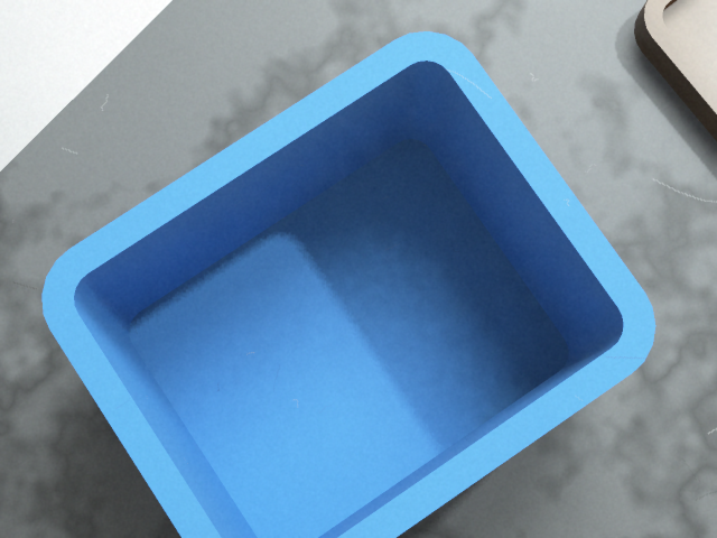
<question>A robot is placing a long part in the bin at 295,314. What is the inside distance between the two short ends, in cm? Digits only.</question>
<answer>12.2</answer>
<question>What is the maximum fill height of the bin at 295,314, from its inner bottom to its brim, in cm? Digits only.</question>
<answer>7.8</answer>
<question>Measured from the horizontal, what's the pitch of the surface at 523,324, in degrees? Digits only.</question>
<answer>0</answer>
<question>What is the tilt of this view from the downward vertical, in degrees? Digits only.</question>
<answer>10</answer>
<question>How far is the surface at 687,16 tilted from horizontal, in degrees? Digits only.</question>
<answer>0</answer>
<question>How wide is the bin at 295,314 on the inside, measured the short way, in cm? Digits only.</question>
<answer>9.6</answer>
